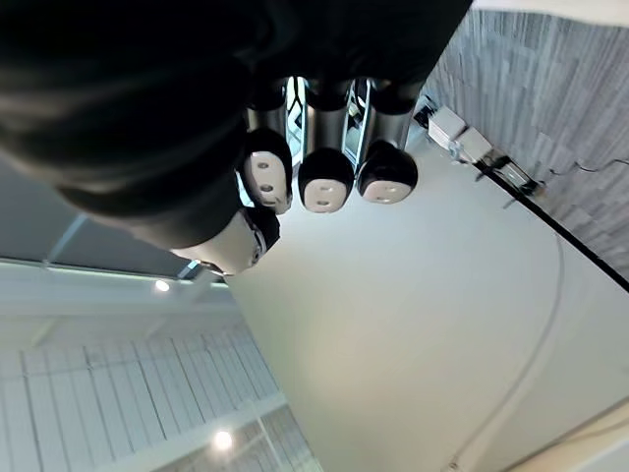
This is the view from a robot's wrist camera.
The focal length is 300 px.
**Question:** Which one is closer up, pixel (564, 150) or pixel (348, 325)?
**Answer:** pixel (564, 150)

**Question:** Would you say pixel (609, 328) sits under 0.6 m away from the camera?
**Answer:** No.

**Question:** Which one's further back, pixel (486, 227) or pixel (500, 49)?
**Answer:** pixel (486, 227)

**Question:** How far does pixel (308, 387) lie from the point of view of this shot, in meters? Just the number.
**Answer:** 1.89

